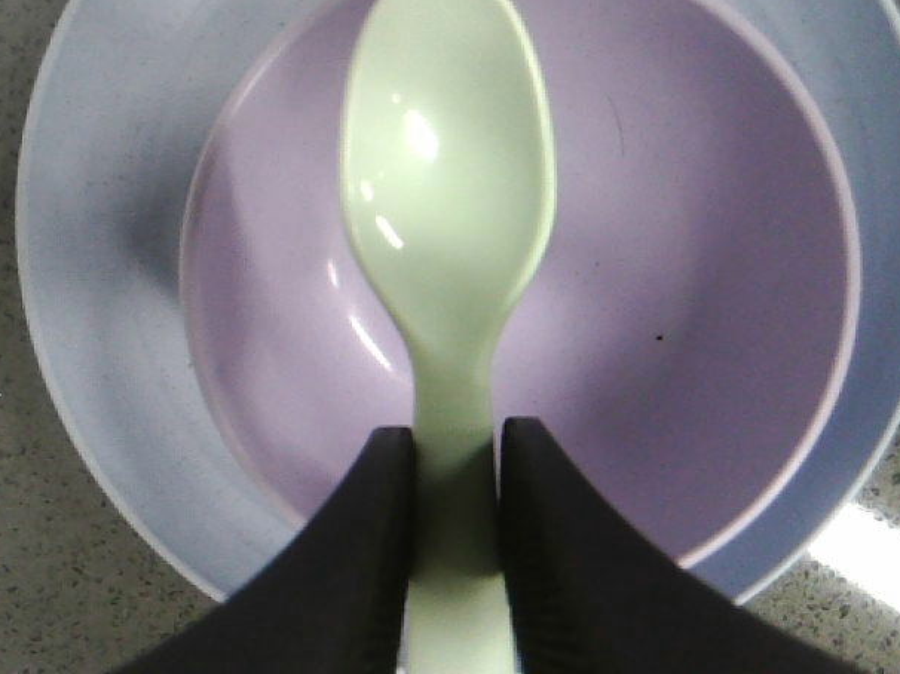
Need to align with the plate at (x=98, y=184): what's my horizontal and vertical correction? Left by 9.0cm, then up by 2.6cm.
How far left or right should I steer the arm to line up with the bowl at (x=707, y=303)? Right by 6.0cm.
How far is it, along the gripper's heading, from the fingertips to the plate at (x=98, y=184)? Around 8.8cm.
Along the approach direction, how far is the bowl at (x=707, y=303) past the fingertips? Around 5.6cm.
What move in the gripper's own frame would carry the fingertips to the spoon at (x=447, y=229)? Left by 0.1cm, then up by 3.4cm, then forward by 2.2cm.
